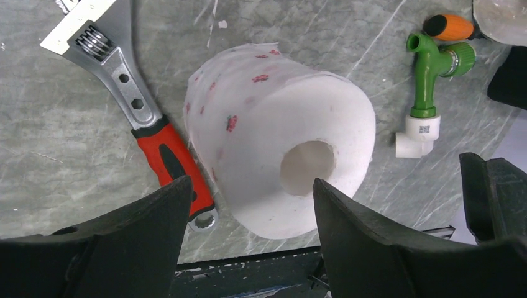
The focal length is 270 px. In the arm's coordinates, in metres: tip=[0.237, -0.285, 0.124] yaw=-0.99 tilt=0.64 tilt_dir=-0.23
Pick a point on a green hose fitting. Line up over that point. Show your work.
Green hose fitting: at (449, 62)
Spot straight below the gripper: (251, 182)
Offset right in the picture ≈ 0.283 m
Offset up in the picture ≈ 0.039 m
Picture right, in the arm's axes = (cos(yaw), sin(yaw)) = (cos(-0.99), sin(-0.99)) = (0.549, -0.836)
Picture up, in the arm's axes = (-sin(yaw), cos(yaw)) = (0.836, 0.549)
Move = offset right × picture right + offset up × picture up = 0.283 × (0.549, -0.836) + 0.039 × (0.836, 0.549) = (0.188, -0.215) m
Target = tip + move = (0.237, -0.285) + (0.188, -0.215) = (0.425, -0.500) m
Length of the move = √(0.188² + (-0.215)²) = 0.286 m
Lined up before moving (within 0.02 m)? 0.286 ≥ 0.02, so no
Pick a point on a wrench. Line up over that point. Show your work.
Wrench: at (90, 37)
Spot straight below the gripper: (251, 182)
Offset right in the picture ≈ -0.066 m
Offset up in the picture ≈ 0.071 m
Picture right, in the arm's axes = (cos(yaw), sin(yaw)) = (cos(-0.99), sin(-0.99)) = (0.549, -0.836)
Picture up, in the arm's axes = (-sin(yaw), cos(yaw)) = (0.836, 0.549)
Move = offset right × picture right + offset up × picture up = -0.066 × (0.549, -0.836) + 0.071 × (0.836, 0.549) = (0.023, 0.094) m
Target = tip + move = (0.237, -0.285) + (0.023, 0.094) = (0.260, -0.191) m
Length of the move = √(0.023² + 0.094²) = 0.097 m
Lined up before moving (within 0.02 m)? 0.097 ≥ 0.02, so no
